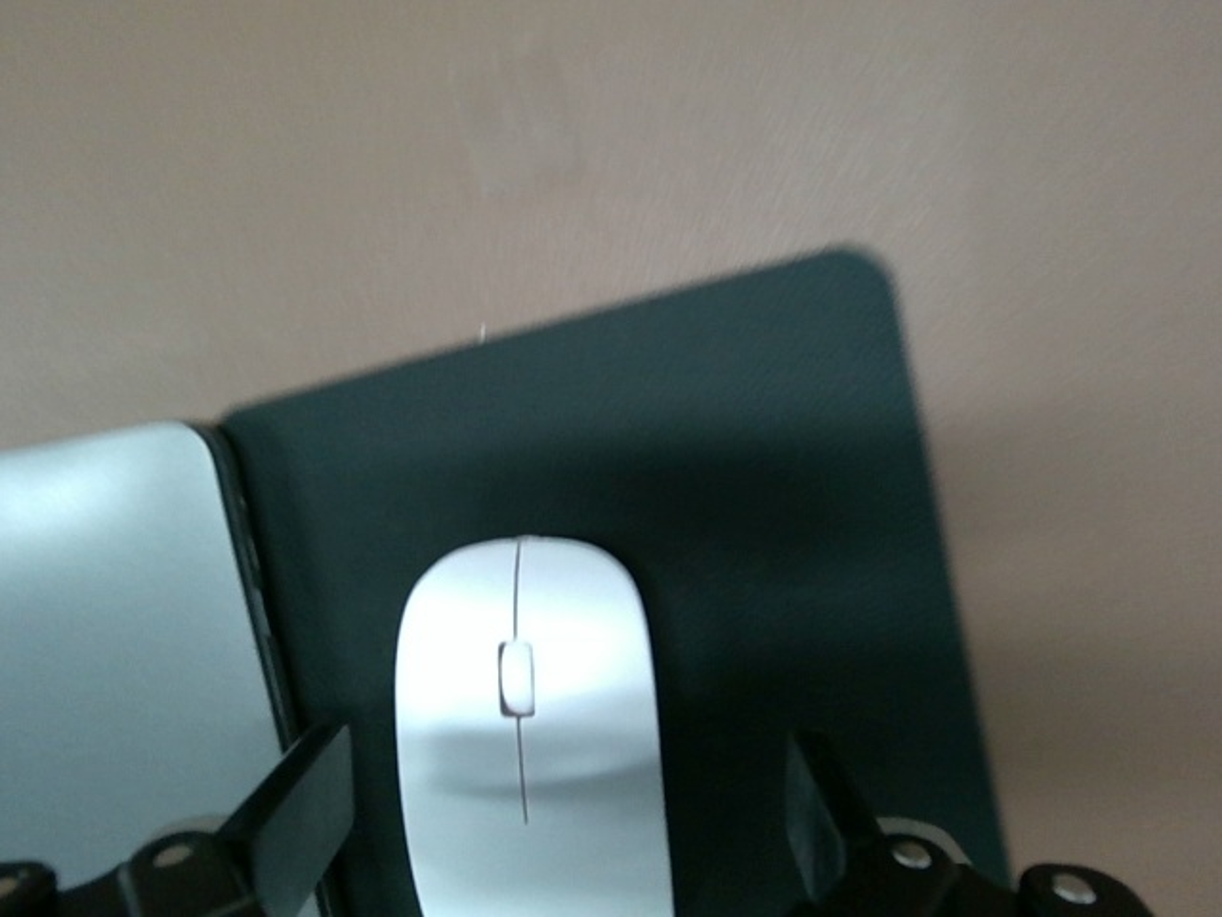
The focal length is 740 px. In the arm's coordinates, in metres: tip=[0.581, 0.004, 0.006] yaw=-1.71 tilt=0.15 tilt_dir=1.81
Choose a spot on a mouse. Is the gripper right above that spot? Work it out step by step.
Mouse: at (526, 734)
Going straight down, the gripper lands at: (570, 746)
Error right in the image: about -0.007 m
Error up in the image: about 0.008 m
Image right, in the arm's axes = (cos(yaw), sin(yaw)) = (cos(-1.71), sin(-1.71)) = (-0.139, -0.990)
Image up, in the arm's axes = (-sin(yaw), cos(yaw)) = (0.990, -0.139)
Move = error right * image right + error up * image up = -0.007 * (-0.139, -0.990) + 0.008 * (0.990, -0.139) = (0.009, 0.006) m
New position = tip + move = (0.581, 0.004) + (0.009, 0.006) = (0.590, 0.010) m
Length of the move = sqrt(0.009^2 + 0.006^2) = 0.011 m
Lined up (within 0.02 m)? 0.011 < 0.02, so yes
